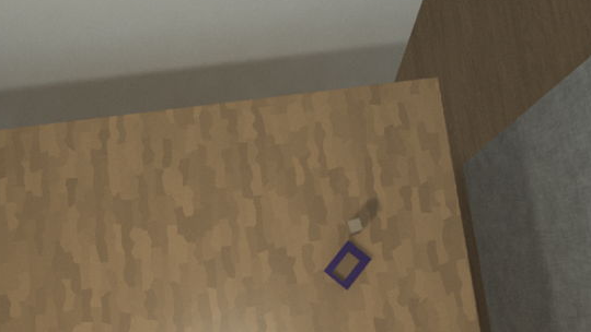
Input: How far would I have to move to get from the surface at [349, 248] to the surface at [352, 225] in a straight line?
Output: 7 cm.
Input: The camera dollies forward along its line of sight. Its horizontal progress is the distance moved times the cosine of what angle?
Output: 77°.
